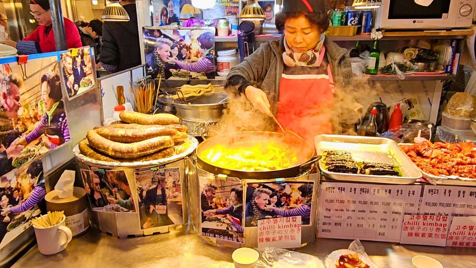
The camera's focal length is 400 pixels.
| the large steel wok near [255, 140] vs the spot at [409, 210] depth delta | 0.31 m |
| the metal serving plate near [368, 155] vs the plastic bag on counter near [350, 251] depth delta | 0.26 m |
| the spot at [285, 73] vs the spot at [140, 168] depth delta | 0.77 m |
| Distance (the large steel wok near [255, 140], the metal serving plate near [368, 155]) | 0.46 m |
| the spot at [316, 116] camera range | 2.12 m |
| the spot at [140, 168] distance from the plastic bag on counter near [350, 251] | 0.76 m |
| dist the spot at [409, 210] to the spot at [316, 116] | 0.84 m |
